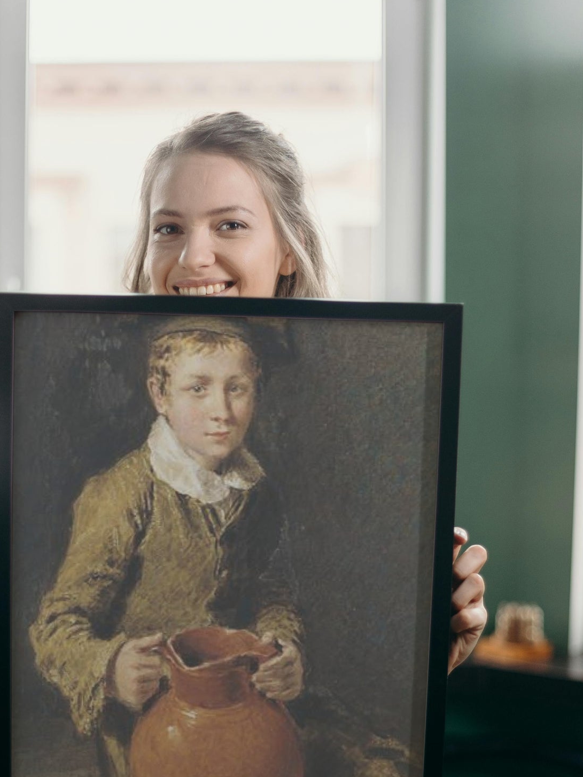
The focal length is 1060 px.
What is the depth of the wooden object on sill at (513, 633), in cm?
237.7
